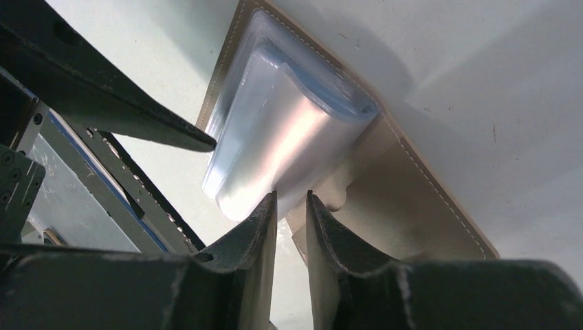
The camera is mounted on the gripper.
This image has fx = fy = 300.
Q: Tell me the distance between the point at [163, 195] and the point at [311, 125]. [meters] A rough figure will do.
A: 0.21 meters
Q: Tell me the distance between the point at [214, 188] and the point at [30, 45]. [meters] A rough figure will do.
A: 0.11 meters
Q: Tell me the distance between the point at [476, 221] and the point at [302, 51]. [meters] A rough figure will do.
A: 0.11 meters
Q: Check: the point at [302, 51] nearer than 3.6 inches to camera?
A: no
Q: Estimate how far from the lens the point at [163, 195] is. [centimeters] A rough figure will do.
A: 28 centimeters
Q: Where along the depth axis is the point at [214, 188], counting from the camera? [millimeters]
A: 190 millimeters
